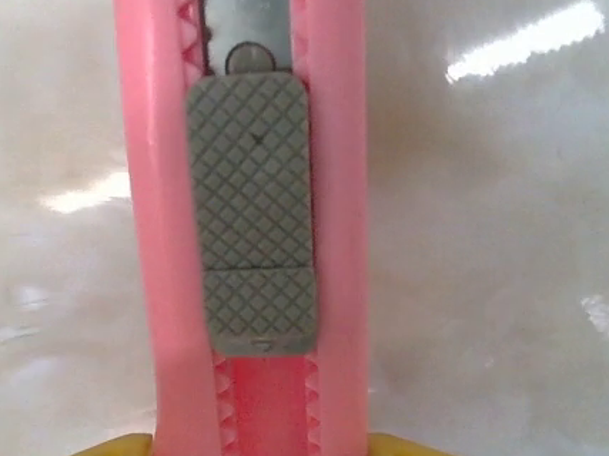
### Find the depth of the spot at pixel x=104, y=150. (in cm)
11.0 cm.

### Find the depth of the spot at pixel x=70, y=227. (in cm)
11.4 cm.

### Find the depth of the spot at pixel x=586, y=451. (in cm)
11.4 cm.

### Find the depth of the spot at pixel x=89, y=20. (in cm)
10.4 cm.

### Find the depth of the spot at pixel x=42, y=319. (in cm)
12.0 cm.

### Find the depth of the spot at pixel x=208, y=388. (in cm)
7.1 cm.

